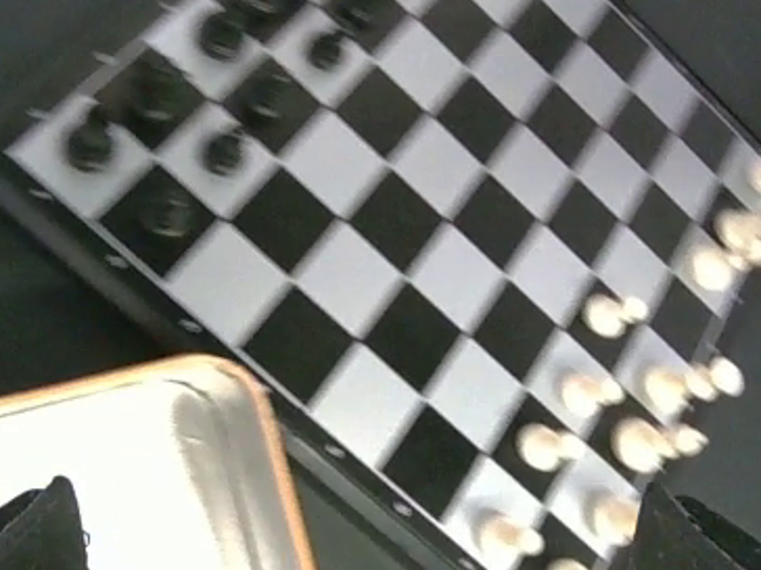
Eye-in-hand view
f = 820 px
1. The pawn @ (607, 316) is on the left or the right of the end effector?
right
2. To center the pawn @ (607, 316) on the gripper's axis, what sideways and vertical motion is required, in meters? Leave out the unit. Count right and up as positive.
[+0.099, -0.097]
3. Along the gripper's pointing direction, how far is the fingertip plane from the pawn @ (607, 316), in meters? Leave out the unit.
0.221
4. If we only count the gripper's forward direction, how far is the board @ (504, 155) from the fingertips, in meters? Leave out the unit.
0.256
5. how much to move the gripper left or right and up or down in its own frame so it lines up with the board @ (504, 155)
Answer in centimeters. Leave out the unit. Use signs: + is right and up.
[+5.7, -4.0]
